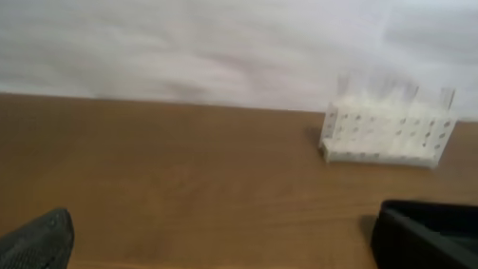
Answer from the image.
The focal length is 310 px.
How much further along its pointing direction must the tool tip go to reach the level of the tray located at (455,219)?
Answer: 0.192 meters.
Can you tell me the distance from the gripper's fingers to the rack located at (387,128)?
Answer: 0.418 meters.
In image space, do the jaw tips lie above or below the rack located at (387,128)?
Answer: Below.
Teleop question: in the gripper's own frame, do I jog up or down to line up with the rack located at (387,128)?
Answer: Down.
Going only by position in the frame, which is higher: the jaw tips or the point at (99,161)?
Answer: The point at (99,161).
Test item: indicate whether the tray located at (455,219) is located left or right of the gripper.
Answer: Right.
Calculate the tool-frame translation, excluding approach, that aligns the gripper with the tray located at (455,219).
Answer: Right 0.259 meters, then down 0.183 meters.
